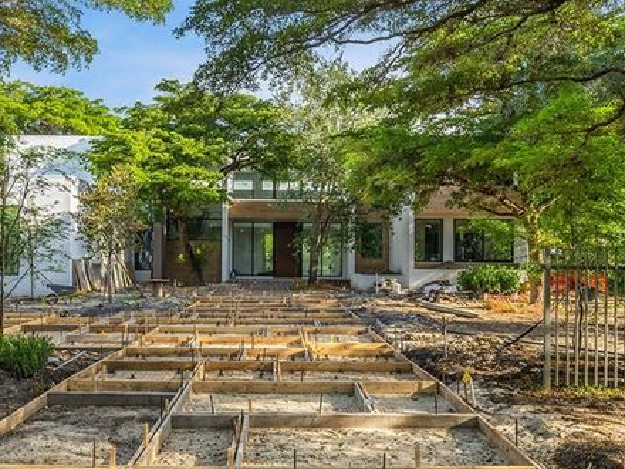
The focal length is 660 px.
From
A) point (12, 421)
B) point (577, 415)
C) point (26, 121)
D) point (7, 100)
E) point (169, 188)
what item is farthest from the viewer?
point (169, 188)

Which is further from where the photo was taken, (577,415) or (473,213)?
(473,213)

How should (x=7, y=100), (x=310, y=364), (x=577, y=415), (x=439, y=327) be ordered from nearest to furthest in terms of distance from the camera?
(x=577, y=415)
(x=310, y=364)
(x=7, y=100)
(x=439, y=327)

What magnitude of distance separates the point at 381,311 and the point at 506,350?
6.45m

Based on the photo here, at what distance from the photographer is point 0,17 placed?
10.1m

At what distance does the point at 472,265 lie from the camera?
1123 inches

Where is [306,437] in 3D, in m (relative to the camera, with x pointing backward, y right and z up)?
(-6.18, -0.08, -1.96)

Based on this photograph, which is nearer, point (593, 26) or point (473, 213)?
point (593, 26)

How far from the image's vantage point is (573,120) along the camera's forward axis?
36.8 feet

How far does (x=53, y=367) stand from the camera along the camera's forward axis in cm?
930

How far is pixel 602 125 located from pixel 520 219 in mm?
8949

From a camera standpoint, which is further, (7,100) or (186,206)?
(186,206)

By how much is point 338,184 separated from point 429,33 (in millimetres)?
19240

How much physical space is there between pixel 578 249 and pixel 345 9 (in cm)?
487

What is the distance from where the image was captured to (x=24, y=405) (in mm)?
6832

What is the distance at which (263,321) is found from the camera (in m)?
14.2

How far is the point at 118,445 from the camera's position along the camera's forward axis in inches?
230

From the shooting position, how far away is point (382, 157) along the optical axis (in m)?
19.1

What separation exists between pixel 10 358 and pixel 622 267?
8.44m

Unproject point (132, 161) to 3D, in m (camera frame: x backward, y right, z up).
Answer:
(-24.57, -6.80, 2.63)

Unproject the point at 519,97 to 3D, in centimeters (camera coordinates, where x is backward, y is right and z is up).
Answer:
(-1581, 461, 301)

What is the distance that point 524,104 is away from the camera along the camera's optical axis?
52.5 feet

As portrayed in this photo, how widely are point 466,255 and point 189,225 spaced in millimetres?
13547
